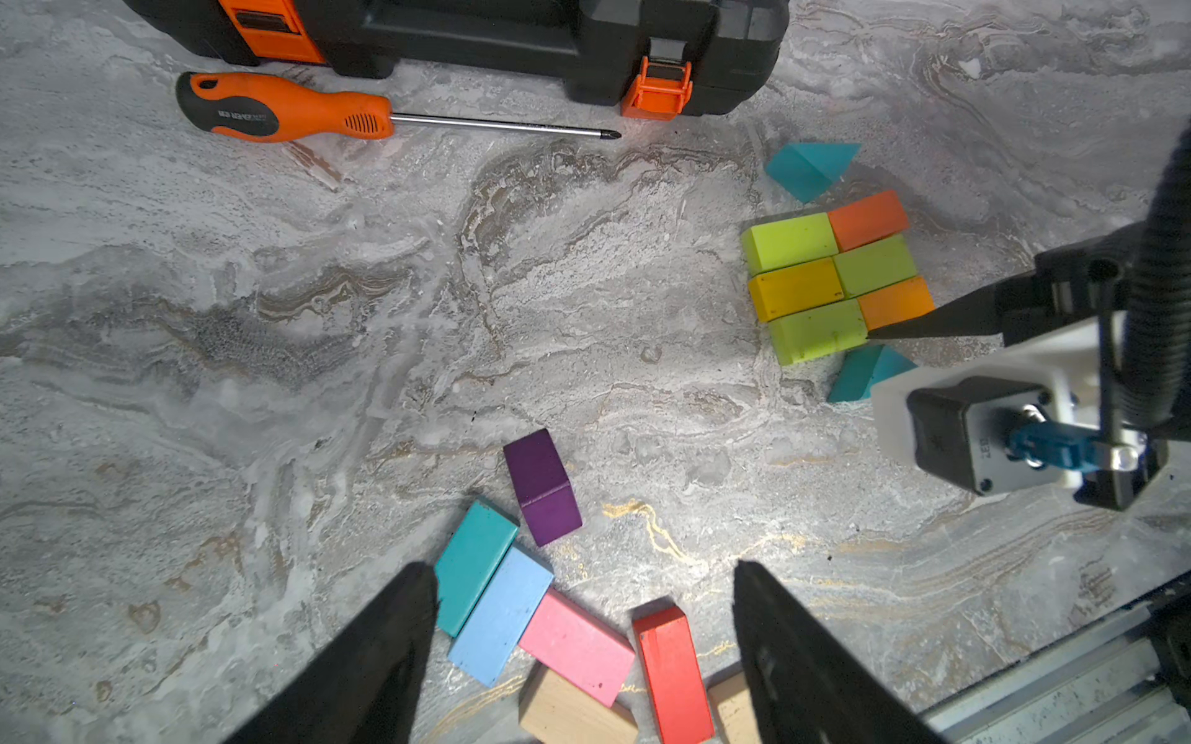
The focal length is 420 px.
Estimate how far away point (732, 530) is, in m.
0.262
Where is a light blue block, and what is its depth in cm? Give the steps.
Position in the image: (515, 593)
Edges: (478, 603), (525, 629)
Size in pixels = √((525 - 478)² + (629 - 603)²) = 54 px
True size ≈ 2.9 cm
Depth = focal length × true size / size in pixels = 420 × 2.9 / 54 = 22.6 cm
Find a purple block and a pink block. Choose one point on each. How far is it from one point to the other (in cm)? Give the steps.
Purple block: pixel (531, 456), depth ≈ 24.2 cm
Pink block: pixel (568, 639), depth ≈ 22.9 cm
Gap in the image plane ≈ 9.4 cm
Depth gap = 24.2 - 22.9 = 1.3 cm
Distance = √(gap in the image plane² + depth gap²) = √(9.4² + 1.3²) = 9.5 cm
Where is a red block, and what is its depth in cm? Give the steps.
Position in the image: (664, 631)
Edges: (648, 684), (700, 672)
Size in pixels = √((700 - 648)² + (684 - 672)²) = 53 px
True size ≈ 3.0 cm
Depth = focal length × true size / size in pixels = 420 × 3.0 / 53 = 23.8 cm
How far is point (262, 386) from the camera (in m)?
0.237
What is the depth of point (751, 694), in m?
0.087
